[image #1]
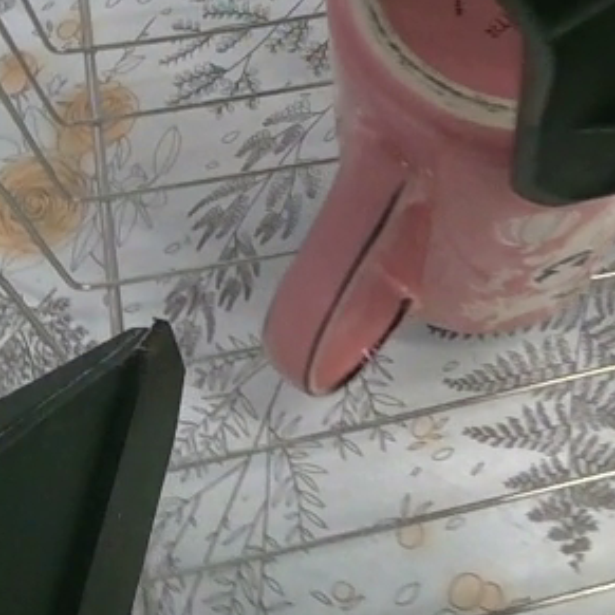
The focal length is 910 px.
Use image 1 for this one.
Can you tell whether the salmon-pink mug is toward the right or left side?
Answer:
right
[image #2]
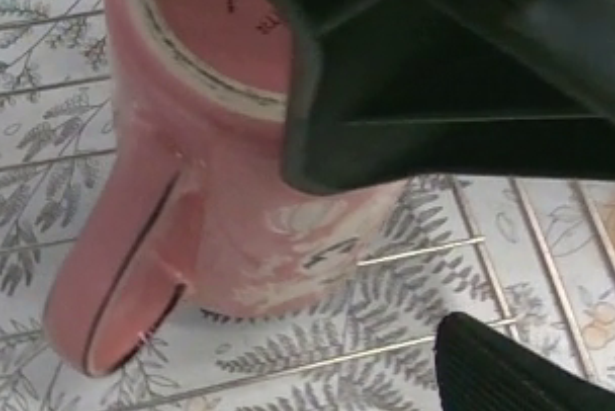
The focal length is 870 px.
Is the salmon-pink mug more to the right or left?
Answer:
left
